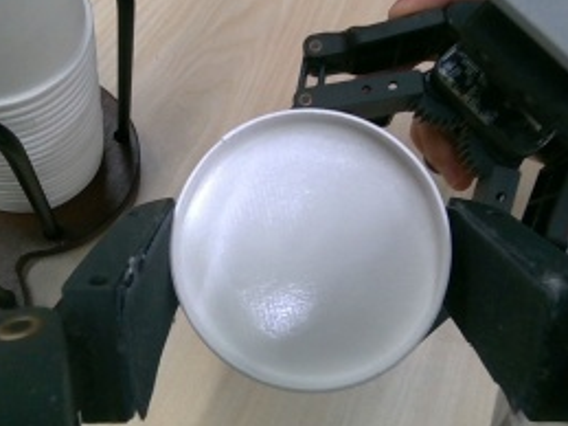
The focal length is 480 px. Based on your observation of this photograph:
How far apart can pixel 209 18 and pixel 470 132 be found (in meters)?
0.215

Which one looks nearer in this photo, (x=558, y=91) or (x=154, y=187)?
(x=558, y=91)

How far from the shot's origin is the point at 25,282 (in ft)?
0.766

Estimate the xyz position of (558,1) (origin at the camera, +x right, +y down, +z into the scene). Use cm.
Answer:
(6.7, -5.2, 11.7)

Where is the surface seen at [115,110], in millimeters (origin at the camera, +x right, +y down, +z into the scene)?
(-96, -58, 266)

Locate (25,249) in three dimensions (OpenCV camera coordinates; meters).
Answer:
(-0.128, 0.018, 0.229)

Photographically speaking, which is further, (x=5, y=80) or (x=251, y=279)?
(x=5, y=80)

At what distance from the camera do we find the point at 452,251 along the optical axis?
0.091 metres

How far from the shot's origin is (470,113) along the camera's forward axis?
6.59 inches

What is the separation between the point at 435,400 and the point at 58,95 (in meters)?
0.252

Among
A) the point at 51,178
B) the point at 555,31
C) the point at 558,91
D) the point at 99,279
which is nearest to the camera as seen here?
the point at 99,279

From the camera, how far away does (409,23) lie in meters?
0.176

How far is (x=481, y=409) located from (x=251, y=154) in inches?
10.35

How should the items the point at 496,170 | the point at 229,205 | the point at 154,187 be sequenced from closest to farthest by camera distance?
1. the point at 229,205
2. the point at 496,170
3. the point at 154,187

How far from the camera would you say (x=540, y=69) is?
0.137 m

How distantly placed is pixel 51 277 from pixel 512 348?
0.737 feet

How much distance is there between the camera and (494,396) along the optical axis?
0.292 metres

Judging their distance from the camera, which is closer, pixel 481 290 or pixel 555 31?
pixel 481 290

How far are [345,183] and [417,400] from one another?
22.6 cm

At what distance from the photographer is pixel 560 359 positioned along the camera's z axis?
0.222 feet

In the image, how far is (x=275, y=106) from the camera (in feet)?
1.023

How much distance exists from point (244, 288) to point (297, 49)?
280 mm

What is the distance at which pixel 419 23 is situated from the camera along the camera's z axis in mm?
175
